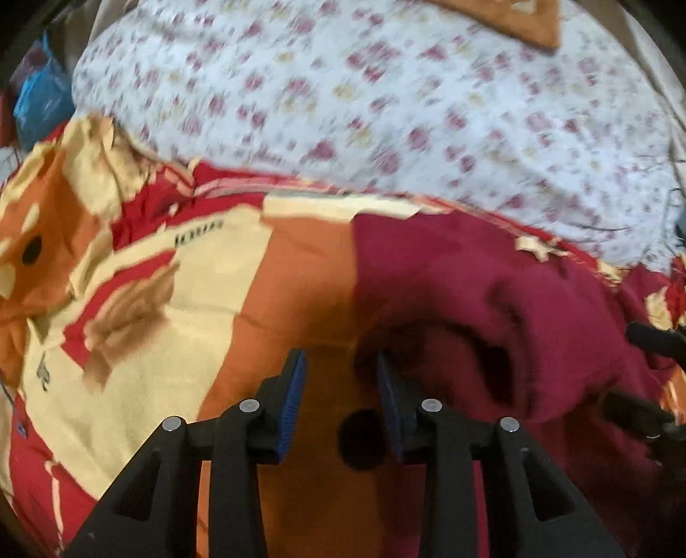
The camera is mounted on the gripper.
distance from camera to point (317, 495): 97 millimeters.
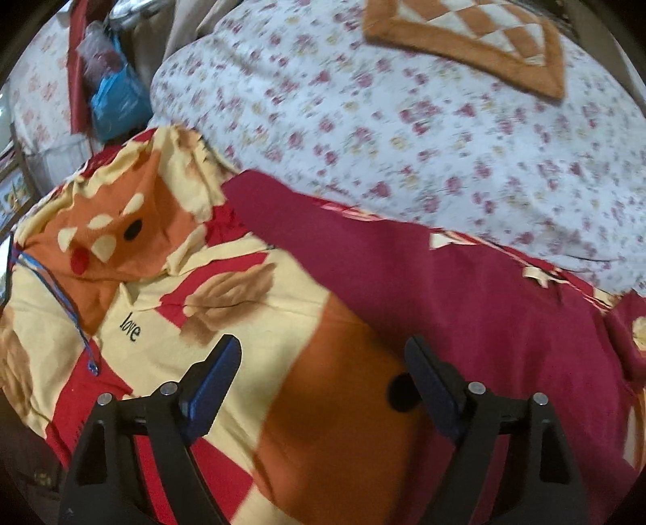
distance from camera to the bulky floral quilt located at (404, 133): 332 millimeters.
